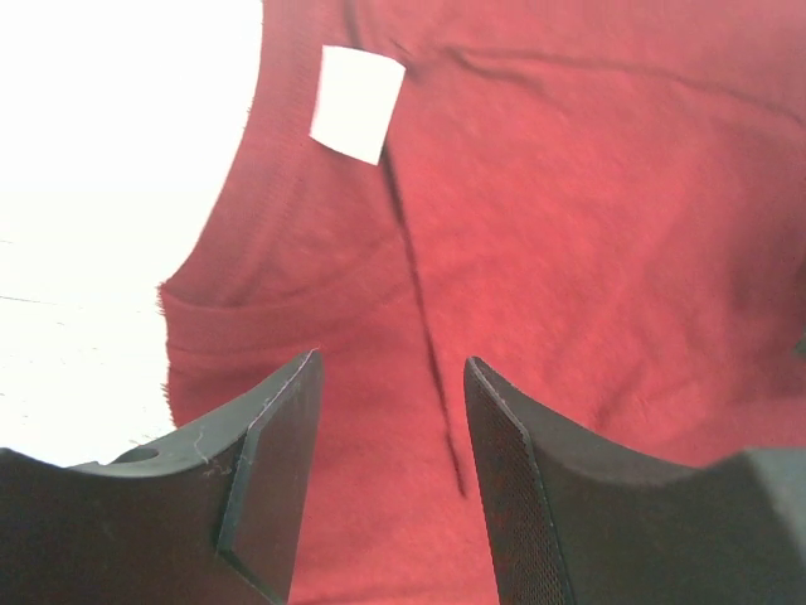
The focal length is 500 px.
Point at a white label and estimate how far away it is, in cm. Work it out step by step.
Location: (359, 82)
Opposite edges: (336, 150), (366, 51)
Apparent size = sqrt((366 - 336)**2 + (150 - 51)**2) = 103 px
Actual size ~ 3.2 cm
Distance from the camera = focal length * actual size / apparent size = 500 * 3.2 / 103 = 15.5 cm
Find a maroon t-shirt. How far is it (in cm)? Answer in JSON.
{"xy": [577, 214], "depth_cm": 20.1}
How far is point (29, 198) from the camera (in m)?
0.167
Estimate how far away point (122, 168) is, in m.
0.170
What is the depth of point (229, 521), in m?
0.070
